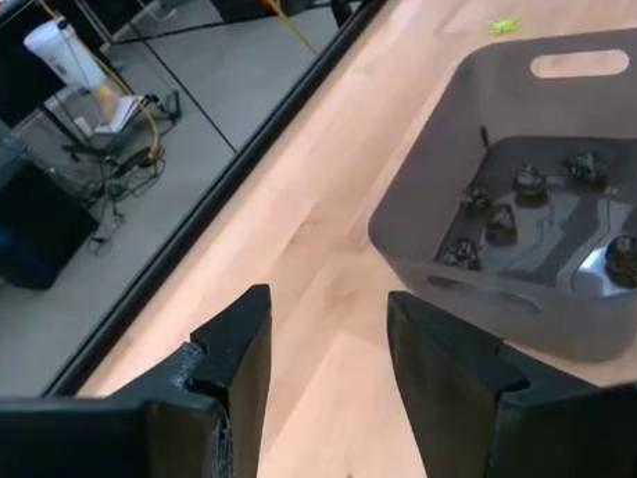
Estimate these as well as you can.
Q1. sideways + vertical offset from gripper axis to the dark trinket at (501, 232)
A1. 145 mm right, 53 mm down

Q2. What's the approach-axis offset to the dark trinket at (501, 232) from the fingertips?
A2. 200 mm

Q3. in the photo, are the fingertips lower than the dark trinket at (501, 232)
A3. yes

